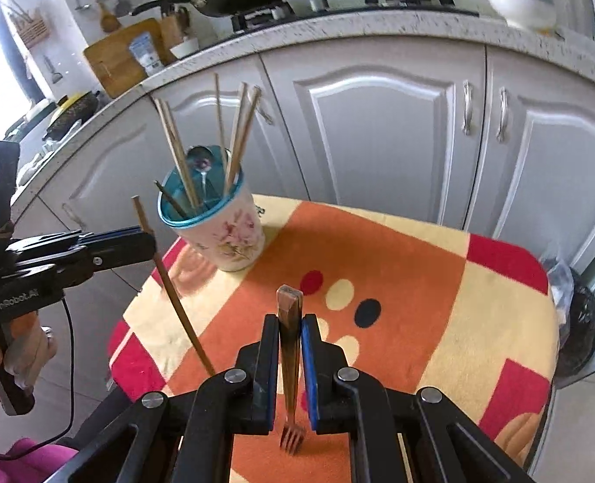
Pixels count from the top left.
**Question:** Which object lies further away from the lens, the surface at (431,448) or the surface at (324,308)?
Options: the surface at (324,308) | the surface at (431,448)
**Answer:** the surface at (324,308)

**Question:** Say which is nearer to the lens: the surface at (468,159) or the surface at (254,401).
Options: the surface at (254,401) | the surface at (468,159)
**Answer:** the surface at (254,401)

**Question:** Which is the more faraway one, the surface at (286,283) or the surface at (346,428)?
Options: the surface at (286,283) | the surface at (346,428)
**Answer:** the surface at (286,283)

